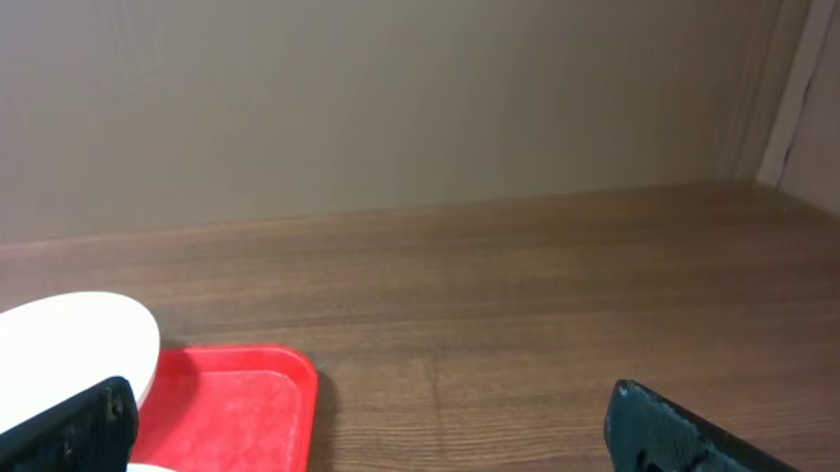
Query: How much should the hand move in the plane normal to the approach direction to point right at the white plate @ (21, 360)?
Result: Left: 274mm, down: 185mm.
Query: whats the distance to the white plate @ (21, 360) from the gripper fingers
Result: 400mm.
